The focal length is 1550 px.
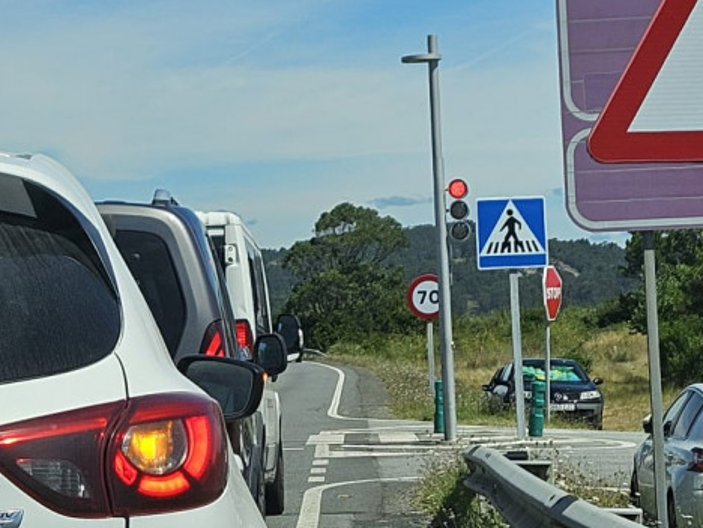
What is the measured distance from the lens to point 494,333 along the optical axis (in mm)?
76268

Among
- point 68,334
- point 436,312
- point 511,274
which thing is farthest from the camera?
point 436,312

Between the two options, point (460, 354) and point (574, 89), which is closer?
point (574, 89)

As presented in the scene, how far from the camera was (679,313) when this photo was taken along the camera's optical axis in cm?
5445

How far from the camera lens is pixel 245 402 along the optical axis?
13.8 feet

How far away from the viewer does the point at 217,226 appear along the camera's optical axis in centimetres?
1495

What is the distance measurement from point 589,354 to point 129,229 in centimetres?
6143

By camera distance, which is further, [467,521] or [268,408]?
[268,408]

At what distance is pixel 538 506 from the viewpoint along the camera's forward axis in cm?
745

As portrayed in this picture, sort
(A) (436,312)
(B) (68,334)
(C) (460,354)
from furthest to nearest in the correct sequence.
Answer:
(C) (460,354) → (A) (436,312) → (B) (68,334)

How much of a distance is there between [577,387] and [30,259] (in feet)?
93.1

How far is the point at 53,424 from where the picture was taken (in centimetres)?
290

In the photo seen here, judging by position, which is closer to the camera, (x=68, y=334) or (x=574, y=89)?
(x=68, y=334)

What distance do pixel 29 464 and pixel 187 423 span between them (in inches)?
14.1

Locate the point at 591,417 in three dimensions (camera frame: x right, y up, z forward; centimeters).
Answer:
(473, -303, 3071)

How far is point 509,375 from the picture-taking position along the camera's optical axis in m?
32.2

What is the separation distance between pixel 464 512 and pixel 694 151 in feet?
20.3

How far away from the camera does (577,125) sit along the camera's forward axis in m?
7.90

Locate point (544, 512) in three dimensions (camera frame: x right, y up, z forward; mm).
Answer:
(904, -1161, 7273)

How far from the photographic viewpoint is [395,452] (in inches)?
782

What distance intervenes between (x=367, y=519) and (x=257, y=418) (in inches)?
91.5

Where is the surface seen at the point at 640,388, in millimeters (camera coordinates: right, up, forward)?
(9372, -4043, 50446)

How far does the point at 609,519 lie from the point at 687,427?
6.21 meters
